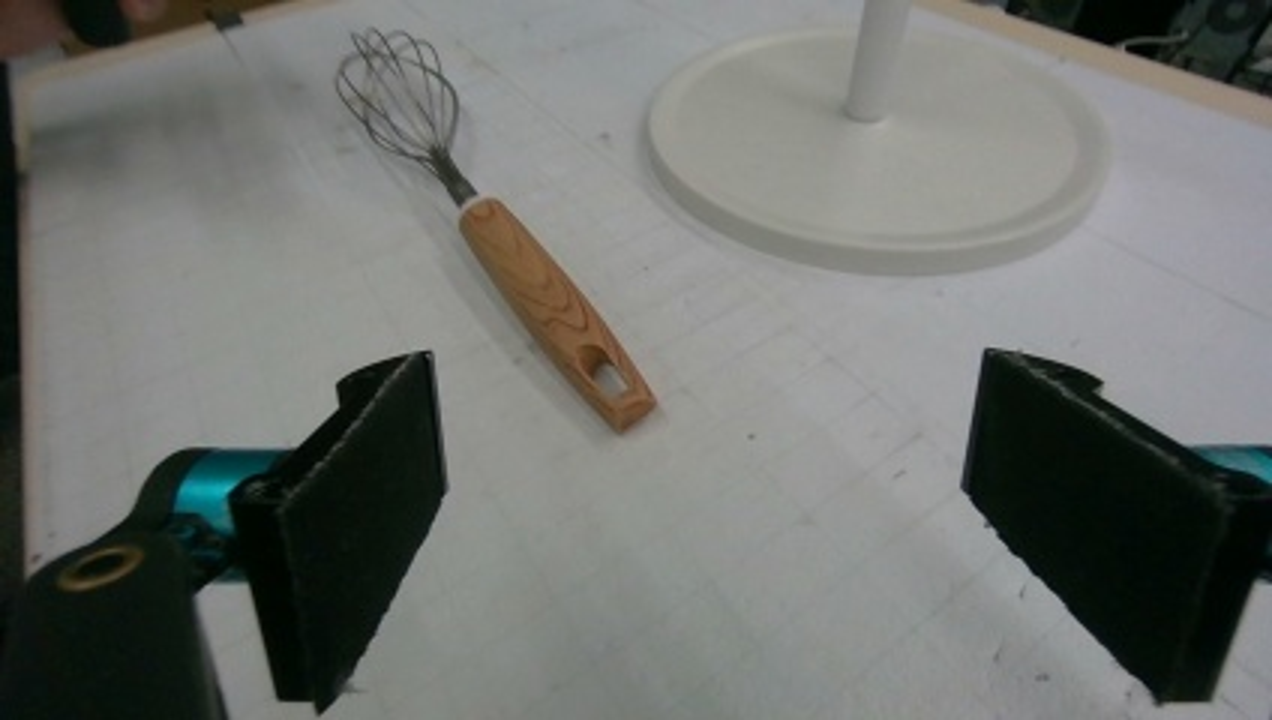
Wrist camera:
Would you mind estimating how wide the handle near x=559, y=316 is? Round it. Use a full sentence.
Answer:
A grasp on the handle near x=559, y=316 requires a jaw opening of about 2 centimetres.
